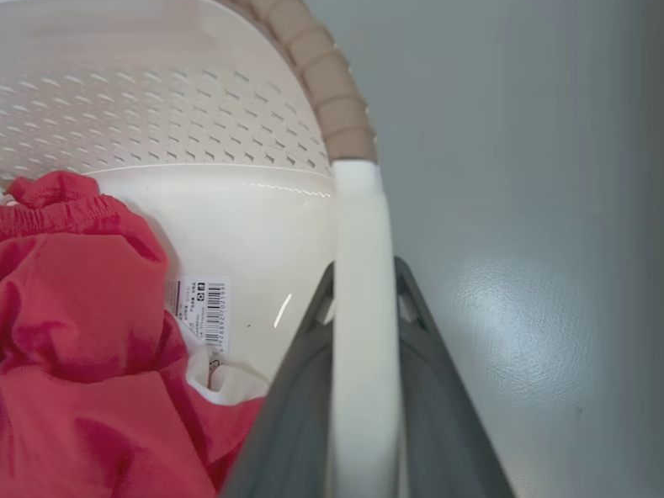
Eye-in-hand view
[request] From the camera, how far is the barcode sticker at x=205, y=313 (centimetres)? Answer in JSON.
[reply] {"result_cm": 22.6}
[request] Say the depth of point x=80, y=364. (in centimetres) Answer in JSON.
[reply] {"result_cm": 17.3}
[request] How far does point x=441, y=222 lie from the point of view of this shot (centimetres)? Answer in JSON.
[reply] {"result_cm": 21.5}
[request] Where along the depth axis is point x=549, y=2, counting from the camera (centimetres)? Answer in JSON.
[reply] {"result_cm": 20.8}
[request] Find the distance between point x=385, y=41 and the camera. (in centimetres) Answer in JSON.
[reply] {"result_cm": 22.9}
[request] For the log: distance between the barcode sticker at x=205, y=313 and point x=80, y=364 (centimetres)? Answer in JSON.
[reply] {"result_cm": 6.5}
